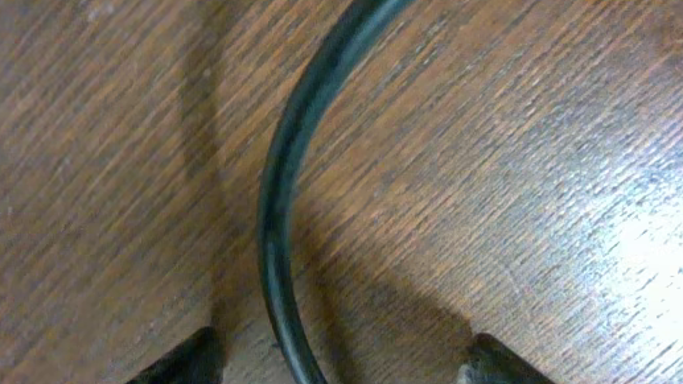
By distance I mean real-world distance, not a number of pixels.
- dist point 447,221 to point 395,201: 12 mm.
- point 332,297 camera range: 97 mm.
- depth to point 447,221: 94 mm.
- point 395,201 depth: 93 mm.
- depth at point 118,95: 91 mm.
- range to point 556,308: 96 mm.
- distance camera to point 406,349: 99 mm.
